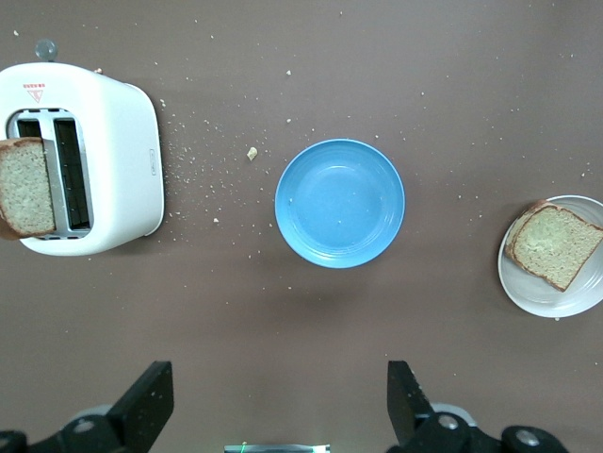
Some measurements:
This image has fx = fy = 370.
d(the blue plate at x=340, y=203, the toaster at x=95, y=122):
0.35m
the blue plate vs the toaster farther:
the blue plate
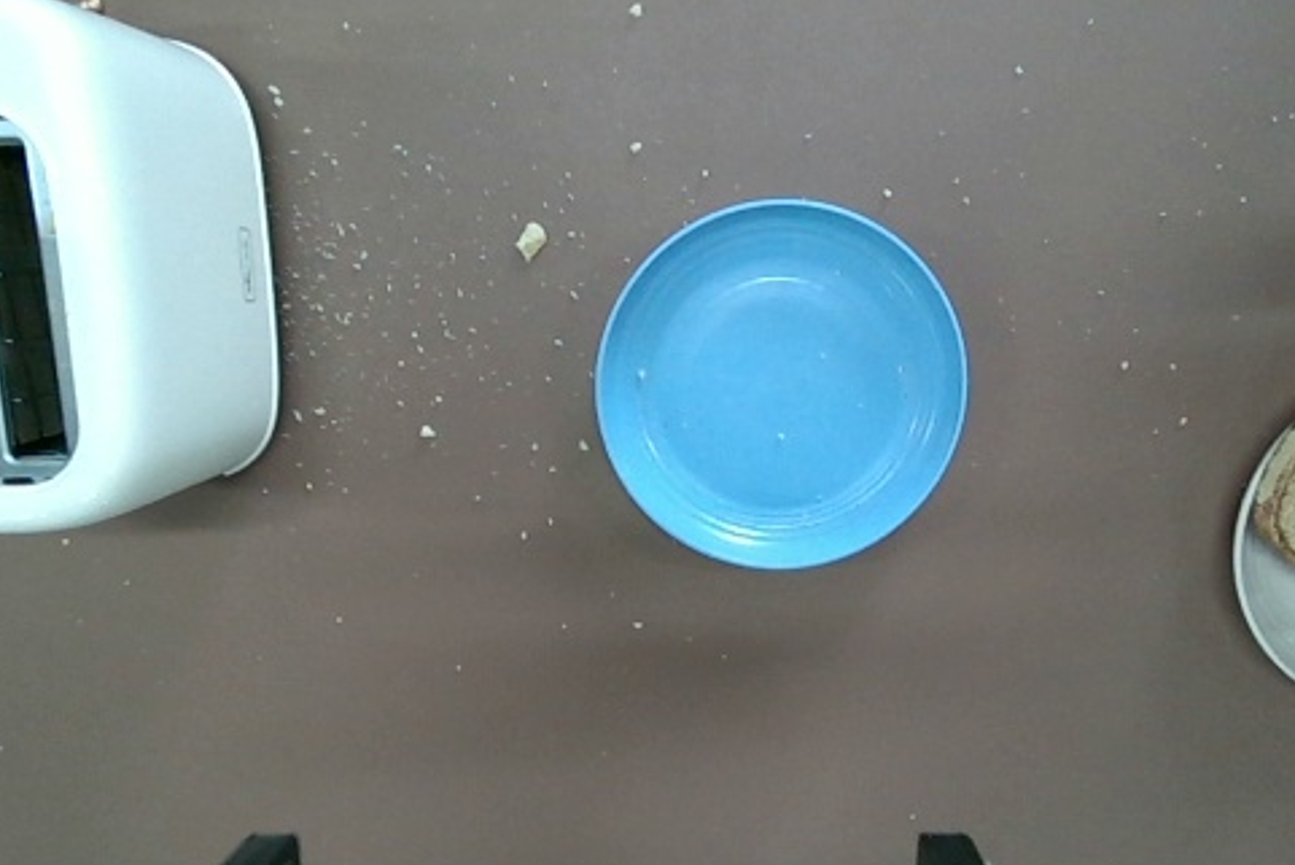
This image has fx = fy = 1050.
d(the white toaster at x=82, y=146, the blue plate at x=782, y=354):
0.34m
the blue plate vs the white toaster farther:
the blue plate
